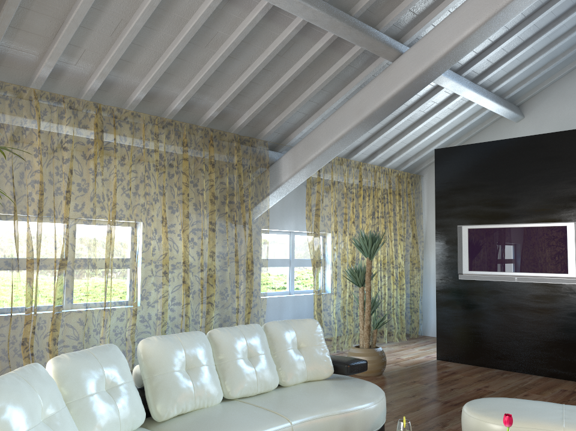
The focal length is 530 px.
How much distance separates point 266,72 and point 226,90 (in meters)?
0.44

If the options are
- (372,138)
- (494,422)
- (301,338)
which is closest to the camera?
(494,422)

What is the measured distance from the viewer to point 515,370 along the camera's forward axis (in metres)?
5.83

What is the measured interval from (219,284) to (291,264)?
3.26 metres

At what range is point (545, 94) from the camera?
7.39m

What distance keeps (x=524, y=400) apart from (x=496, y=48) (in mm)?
4199

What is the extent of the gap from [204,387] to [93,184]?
7.35 meters

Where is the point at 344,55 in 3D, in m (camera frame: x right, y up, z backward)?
(0.57, 1.63, -5.39)

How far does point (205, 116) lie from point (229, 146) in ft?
17.8

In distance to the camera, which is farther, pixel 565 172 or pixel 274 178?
pixel 274 178

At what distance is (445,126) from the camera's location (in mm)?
7618

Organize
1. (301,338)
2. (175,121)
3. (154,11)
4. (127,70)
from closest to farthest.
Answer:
(301,338) < (154,11) < (127,70) < (175,121)

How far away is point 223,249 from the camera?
10859mm

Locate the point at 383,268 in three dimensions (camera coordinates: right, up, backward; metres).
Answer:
(3.55, -1.96, -19.79)

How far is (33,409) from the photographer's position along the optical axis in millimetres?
2017

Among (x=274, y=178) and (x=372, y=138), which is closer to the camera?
(x=274, y=178)

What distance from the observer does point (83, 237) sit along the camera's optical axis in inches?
374

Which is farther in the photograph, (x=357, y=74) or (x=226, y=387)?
(x=357, y=74)

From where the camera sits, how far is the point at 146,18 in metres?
4.10

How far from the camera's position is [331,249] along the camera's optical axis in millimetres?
12145

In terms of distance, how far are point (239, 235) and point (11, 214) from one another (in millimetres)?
4194

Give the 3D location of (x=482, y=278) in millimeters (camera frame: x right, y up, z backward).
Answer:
(2231, -725, -6117)

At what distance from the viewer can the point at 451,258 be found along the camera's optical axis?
21.1 ft
